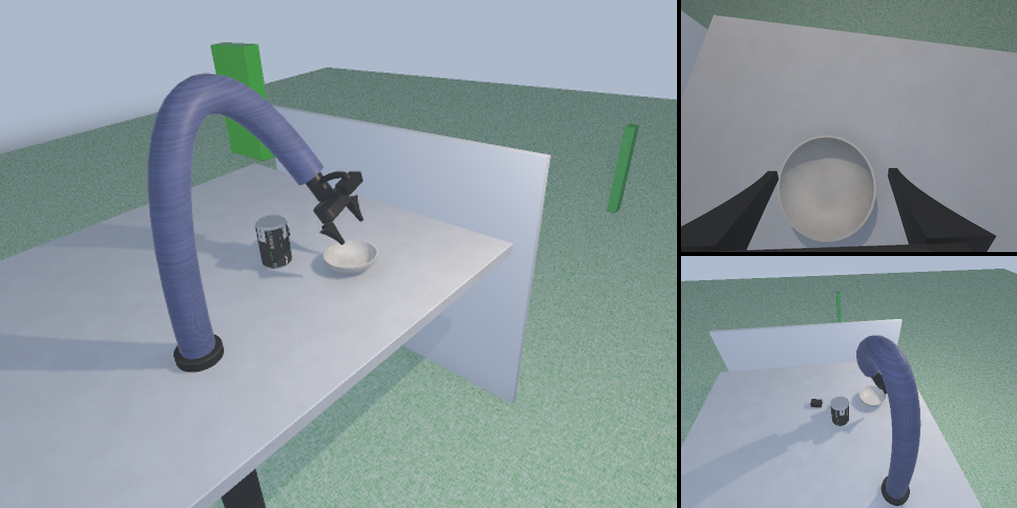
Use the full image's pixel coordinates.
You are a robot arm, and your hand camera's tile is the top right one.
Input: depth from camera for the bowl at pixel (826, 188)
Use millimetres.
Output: about 215 millimetres
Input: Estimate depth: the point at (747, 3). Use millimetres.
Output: about 1102 millimetres
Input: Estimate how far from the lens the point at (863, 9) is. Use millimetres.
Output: about 973 millimetres
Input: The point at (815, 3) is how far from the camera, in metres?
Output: about 1.027 metres
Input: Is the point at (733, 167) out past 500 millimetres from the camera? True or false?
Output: false
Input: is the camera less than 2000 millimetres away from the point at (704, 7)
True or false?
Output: true
